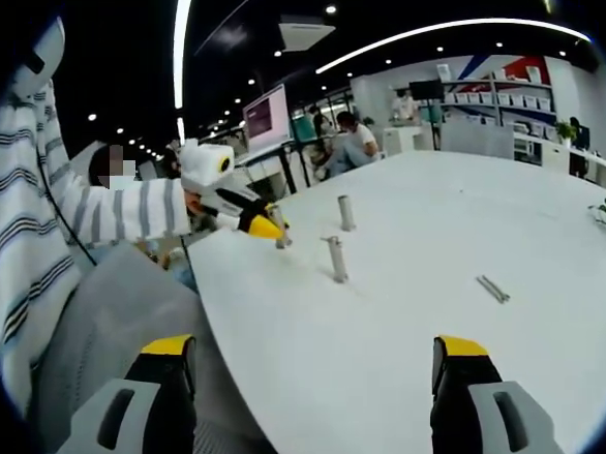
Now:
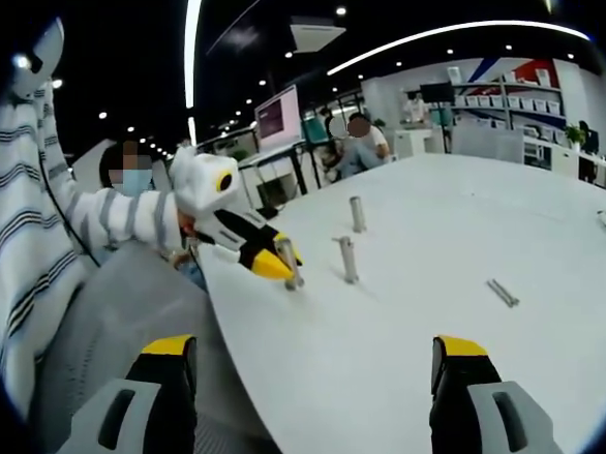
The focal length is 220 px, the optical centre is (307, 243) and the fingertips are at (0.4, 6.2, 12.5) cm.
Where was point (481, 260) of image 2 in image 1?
[470, 256]
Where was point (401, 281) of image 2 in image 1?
[391, 279]
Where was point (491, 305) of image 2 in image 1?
[482, 301]
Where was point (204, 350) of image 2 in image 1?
[200, 350]
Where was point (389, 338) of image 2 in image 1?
[380, 337]
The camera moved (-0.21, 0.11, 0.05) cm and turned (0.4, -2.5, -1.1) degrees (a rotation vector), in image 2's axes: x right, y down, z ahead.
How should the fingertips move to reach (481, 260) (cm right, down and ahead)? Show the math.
In image 1: (470, 256)
Lens distortion: too large to triangulate
Estimated depth ≈ 23.6 cm
Right of the camera ≈ 24.2 cm
Down from the camera ≈ 2.3 cm
Offset = (right, down, depth) − fingertips = (24.2, 2.3, 23.6) − (0.4, 6.2, 12.5) = (23.8, -3.9, 11.1) cm
Would the fingertips close on that exact spot? no
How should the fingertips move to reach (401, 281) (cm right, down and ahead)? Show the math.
In image 1: (391, 279)
Lens distortion: small
Corrected for the turn = (391, 279) rotated by (-0.4, 2.5, 1.1) degrees = (402, 283)
Disparity in y = 283 − 281 = 2 px, too small to triangulate
Estimated depth ≈ 25.6 cm
Right of the camera ≈ 11.8 cm
Down from the camera ≈ 4.8 cm
Offset = (right, down, depth) − fingertips = (11.8, 4.8, 25.6) − (0.4, 6.2, 12.5) = (11.4, -1.4, 13.1) cm
Would the fingertips close on that exact spot? no
